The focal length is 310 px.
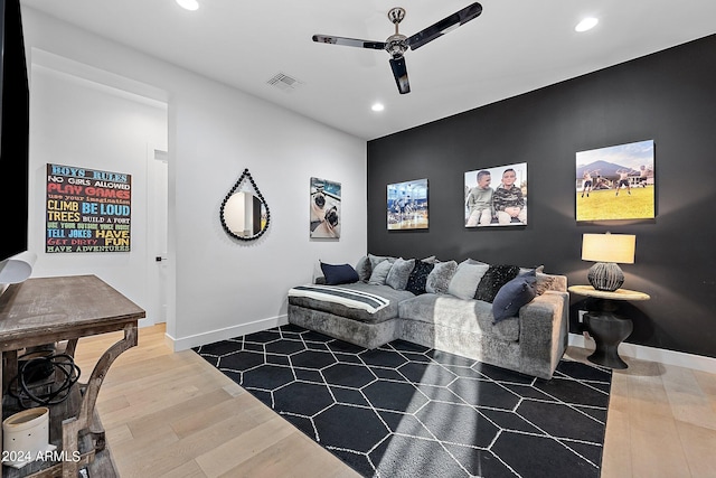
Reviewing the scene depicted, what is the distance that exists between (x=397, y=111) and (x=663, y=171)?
9.37ft

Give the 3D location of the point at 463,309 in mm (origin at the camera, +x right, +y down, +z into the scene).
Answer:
(1058, 705, 3094)

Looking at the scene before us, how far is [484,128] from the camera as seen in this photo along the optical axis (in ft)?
13.1

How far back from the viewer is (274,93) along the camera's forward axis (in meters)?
3.70

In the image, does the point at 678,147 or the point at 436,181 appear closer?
the point at 678,147

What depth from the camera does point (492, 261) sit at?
392 cm

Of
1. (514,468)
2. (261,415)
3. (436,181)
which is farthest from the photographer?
(436,181)

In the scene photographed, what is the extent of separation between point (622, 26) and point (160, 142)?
5019 mm

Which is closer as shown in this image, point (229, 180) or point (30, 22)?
point (30, 22)

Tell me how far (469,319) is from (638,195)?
200 centimetres

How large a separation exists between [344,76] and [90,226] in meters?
3.32

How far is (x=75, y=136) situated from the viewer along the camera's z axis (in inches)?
135

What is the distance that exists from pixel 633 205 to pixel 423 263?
224 centimetres

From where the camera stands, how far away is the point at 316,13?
2.41 metres

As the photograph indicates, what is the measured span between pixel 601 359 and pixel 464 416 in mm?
1701

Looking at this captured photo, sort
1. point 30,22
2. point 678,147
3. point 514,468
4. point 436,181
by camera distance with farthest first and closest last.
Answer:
point 436,181 → point 678,147 → point 30,22 → point 514,468

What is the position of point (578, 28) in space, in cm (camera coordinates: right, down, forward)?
(182, -173, 255)

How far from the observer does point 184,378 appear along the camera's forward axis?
251 centimetres

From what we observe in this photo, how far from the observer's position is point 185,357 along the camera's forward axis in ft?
9.67

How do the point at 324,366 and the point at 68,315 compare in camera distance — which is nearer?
the point at 68,315

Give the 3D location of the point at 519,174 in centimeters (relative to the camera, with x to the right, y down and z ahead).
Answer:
(193, -77, 369)

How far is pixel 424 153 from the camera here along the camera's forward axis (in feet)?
15.2

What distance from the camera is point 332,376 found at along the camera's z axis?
2568mm
